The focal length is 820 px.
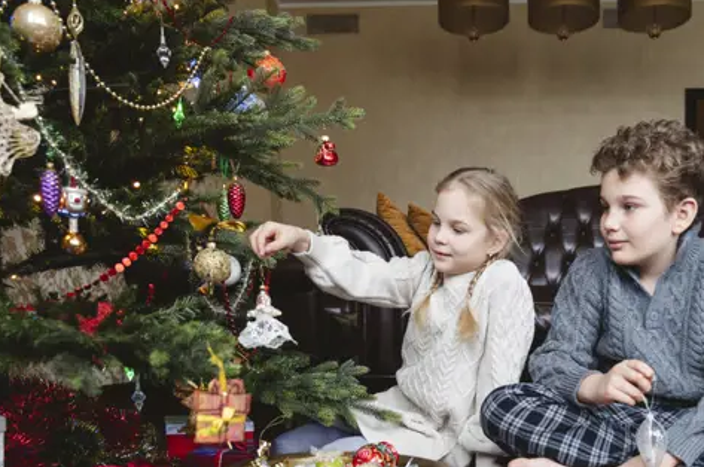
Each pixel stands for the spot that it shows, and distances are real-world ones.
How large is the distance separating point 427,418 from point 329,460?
40cm

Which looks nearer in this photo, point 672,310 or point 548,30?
point 672,310

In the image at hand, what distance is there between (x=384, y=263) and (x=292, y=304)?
80 cm

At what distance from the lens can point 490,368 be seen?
1.81 metres

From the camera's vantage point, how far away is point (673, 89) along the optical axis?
19.6 ft

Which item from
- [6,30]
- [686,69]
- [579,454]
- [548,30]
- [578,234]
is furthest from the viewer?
[686,69]

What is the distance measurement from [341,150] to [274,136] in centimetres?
472

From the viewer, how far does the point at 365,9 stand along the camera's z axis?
622 centimetres

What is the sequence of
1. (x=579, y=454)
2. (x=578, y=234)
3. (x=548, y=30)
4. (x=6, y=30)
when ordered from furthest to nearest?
(x=548, y=30) → (x=578, y=234) → (x=579, y=454) → (x=6, y=30)

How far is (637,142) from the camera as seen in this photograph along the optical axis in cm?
165

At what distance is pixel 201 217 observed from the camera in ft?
5.98

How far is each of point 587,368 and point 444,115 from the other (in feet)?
15.1

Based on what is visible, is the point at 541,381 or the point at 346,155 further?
the point at 346,155

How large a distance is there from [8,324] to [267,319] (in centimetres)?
47

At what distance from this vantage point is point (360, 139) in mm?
6226

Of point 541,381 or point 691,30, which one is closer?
point 541,381

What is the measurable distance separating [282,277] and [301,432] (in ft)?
2.59

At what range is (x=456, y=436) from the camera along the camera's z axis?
6.08 ft

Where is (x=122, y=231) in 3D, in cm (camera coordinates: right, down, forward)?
(-46, 0, 168)

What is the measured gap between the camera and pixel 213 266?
1490 millimetres

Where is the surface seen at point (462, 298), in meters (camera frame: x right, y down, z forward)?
(0.25, 0.15, 1.86)

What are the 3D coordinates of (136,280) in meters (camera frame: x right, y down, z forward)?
(-0.55, 0.12, 2.14)

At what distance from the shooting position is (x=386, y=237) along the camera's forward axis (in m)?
2.67
